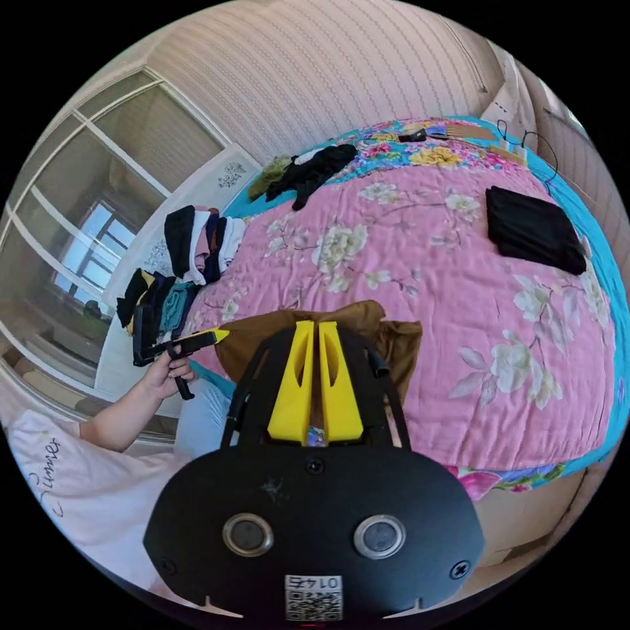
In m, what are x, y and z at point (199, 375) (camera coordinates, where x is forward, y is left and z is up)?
(0.595, 0.443, -0.202)

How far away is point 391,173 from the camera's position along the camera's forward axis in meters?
0.50

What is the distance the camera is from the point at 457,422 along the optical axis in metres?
0.19

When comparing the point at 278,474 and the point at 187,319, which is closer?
the point at 278,474

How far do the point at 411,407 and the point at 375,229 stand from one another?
1.349 ft

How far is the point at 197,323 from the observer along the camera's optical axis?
677 mm

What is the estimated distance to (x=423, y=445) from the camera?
0.21 m

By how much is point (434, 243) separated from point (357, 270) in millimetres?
184

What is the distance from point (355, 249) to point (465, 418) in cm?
41.5

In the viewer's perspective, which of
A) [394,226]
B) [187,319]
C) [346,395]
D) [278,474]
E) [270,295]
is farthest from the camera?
[187,319]

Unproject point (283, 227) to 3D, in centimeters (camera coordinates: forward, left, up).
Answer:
(66.0, 13.0, 36.7)

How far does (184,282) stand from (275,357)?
2.947ft

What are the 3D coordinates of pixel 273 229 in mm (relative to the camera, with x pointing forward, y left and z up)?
(693, 178, 379)

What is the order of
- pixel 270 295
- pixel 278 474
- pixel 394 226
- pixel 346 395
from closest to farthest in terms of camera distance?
pixel 278 474
pixel 346 395
pixel 394 226
pixel 270 295

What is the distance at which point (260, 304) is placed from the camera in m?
0.52

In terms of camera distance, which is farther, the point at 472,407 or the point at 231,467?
the point at 472,407

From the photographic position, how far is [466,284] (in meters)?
0.27

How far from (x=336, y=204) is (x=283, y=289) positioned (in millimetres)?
356

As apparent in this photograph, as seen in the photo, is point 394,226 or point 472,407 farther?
point 394,226

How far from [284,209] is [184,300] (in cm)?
64.4

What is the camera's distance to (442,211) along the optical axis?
0.35 m

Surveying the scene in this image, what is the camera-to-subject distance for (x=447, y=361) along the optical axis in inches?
9.25

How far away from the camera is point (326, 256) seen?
1.559 feet
